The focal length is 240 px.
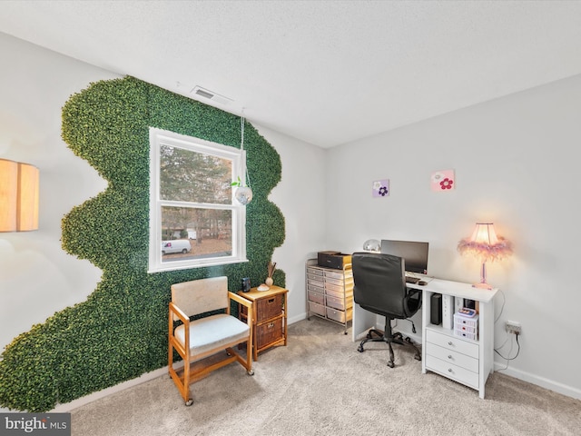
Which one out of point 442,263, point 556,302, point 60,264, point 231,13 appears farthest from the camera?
point 442,263

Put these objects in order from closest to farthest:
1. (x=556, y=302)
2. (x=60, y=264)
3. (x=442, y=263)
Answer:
(x=60, y=264), (x=556, y=302), (x=442, y=263)

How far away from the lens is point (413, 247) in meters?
2.78

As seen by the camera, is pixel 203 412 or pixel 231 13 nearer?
pixel 231 13

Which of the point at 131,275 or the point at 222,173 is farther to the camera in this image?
the point at 222,173

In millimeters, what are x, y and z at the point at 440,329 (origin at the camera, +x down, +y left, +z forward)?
(1047, -1414, 2268)

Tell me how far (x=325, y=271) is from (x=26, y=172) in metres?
2.98

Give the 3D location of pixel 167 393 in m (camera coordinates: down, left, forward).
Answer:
(1.45, 1.02, 1.99)

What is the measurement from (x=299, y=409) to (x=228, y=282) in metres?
1.38

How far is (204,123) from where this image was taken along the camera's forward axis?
8.34 feet

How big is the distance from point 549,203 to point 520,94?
104 cm

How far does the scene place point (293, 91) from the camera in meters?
2.26

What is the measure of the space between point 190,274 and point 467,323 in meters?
2.58

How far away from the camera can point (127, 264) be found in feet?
6.68

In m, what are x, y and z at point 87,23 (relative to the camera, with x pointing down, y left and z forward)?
(-1.22, 1.27, 1.51)

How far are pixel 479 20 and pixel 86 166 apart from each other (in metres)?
2.88

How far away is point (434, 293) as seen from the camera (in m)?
2.41

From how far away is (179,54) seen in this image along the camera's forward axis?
5.83 ft

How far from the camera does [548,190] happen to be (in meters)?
2.12

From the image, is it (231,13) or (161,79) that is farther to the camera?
(161,79)

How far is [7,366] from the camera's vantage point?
1562 mm

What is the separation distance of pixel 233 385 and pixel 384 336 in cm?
166

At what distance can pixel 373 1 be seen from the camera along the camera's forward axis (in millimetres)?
1346
